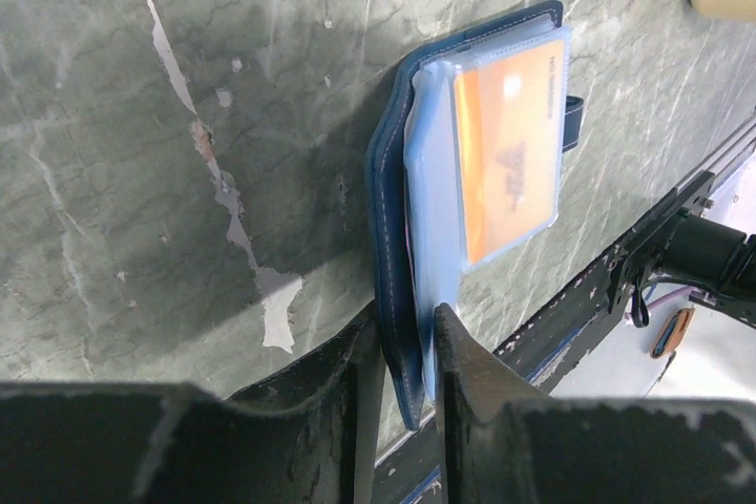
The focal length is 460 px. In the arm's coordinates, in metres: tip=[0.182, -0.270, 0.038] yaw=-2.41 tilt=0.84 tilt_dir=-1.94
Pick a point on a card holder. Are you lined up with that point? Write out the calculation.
Card holder: pixel (397, 336)
Spot straight below the gripper: (347, 267)
Offset right in the image ≈ -0.014 m (as if seen from straight overhead; perspective puts the point's pixel right of the landing spot)
Offset up in the image ≈ 0.003 m
Image right, in the arm's axes = (cos(yaw), sin(yaw)) = (cos(-2.41), sin(-2.41)) = (-0.744, -0.668)
Image up, in the arm's axes = (-sin(yaw), cos(yaw)) = (0.668, -0.744)
Move = offset right * image right + offset up * image up = -0.014 * (-0.744, -0.668) + 0.003 * (0.668, -0.744) = (0.012, 0.007) m
New position = tip + move = (0.182, -0.270) + (0.012, 0.007) = (0.194, -0.263) m
Length of the move = sqrt(0.012^2 + 0.007^2) = 0.014 m
Lined up (within 0.02 m)? 0.014 < 0.02, so yes
